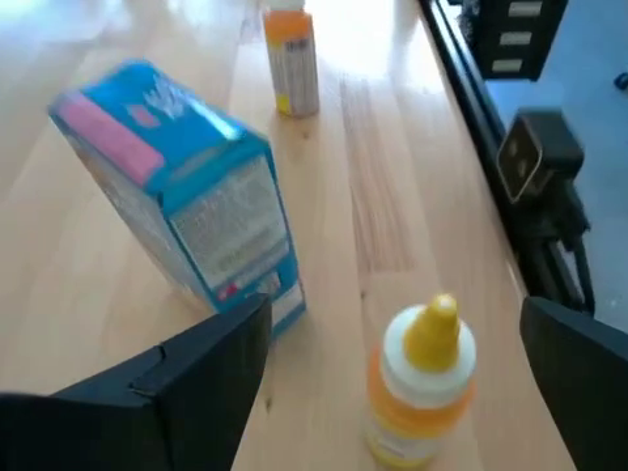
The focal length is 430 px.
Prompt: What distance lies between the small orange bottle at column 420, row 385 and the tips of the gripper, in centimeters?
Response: 2.3 cm.

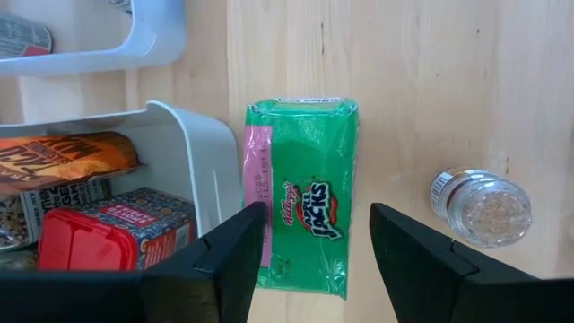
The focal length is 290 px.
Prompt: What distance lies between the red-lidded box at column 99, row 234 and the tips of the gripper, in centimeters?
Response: 13.7 cm.

